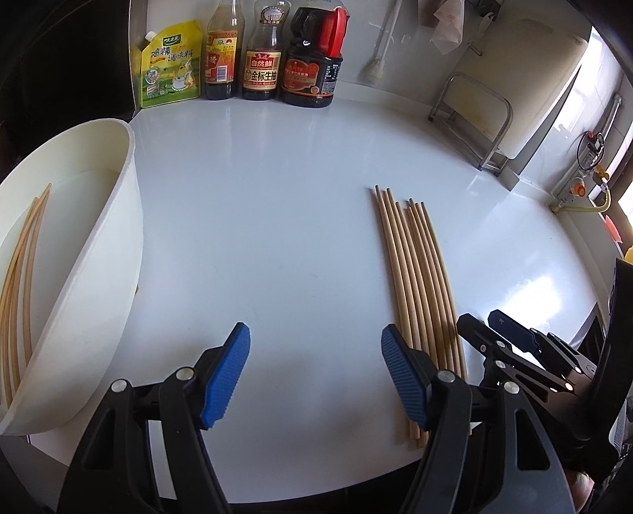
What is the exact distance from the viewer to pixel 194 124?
27.9 cm

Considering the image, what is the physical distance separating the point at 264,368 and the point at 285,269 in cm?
7.4

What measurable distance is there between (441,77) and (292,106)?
390 millimetres

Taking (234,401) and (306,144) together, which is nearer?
(234,401)

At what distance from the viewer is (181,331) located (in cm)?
13.7

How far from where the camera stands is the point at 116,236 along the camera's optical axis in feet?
0.303

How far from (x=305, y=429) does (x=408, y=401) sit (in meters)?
0.075

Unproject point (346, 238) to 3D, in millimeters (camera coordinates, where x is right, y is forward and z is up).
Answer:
(26, 207, 23)

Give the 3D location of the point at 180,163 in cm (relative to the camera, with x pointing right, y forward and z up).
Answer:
(-15.2, 22.5, 11.4)

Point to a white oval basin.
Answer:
(99, 285)

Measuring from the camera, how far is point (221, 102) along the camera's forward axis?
335 mm

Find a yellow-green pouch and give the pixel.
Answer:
(170, 63)

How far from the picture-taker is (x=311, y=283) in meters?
0.176

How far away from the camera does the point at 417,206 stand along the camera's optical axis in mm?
248

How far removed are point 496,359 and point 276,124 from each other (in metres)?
0.367

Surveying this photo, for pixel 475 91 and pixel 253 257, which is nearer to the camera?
pixel 253 257

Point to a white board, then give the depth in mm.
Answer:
(483, 119), 343 mm

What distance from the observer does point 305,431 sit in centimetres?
12.0

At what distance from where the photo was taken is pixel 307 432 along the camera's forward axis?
12.0 centimetres

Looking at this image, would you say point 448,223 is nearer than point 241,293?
No
